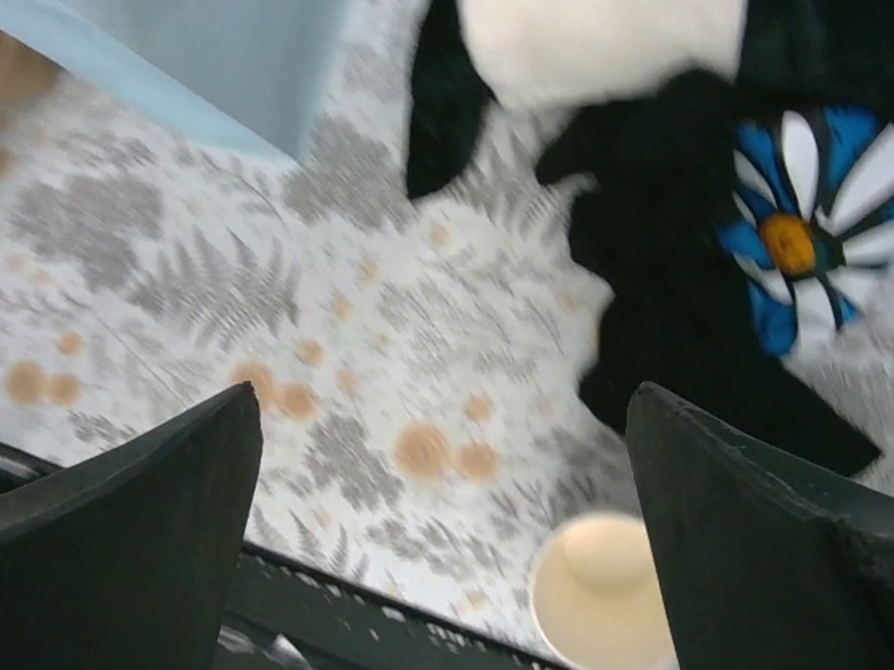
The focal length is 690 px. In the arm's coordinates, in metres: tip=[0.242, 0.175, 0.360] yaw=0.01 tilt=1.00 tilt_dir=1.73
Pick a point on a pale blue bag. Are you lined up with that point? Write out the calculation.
Pale blue bag: at (187, 10)
Spot straight below the gripper: (559, 389)
Gap right in the picture ~ -0.188 m
Gap up in the picture ~ 0.212 m
Picture right, in the arm's axes = (cos(yaw), sin(yaw)) = (cos(0.01), sin(0.01)) = (1.000, 0.010)
Picture up, in the arm's axes = (-sin(yaw), cos(yaw)) = (-0.010, 1.000)
Move = gap right * picture right + gap up * picture up = -0.188 * (1.000, 0.010) + 0.212 * (-0.010, 1.000) = (-0.190, 0.210) m
New position = tip + move = (0.242, 0.175) + (-0.190, 0.210) = (0.052, 0.385) m
Distance to move = sqrt((-0.190)**2 + 0.210**2) = 0.283 m
Lined up (within 0.02 m)? 0.283 >= 0.02, so no
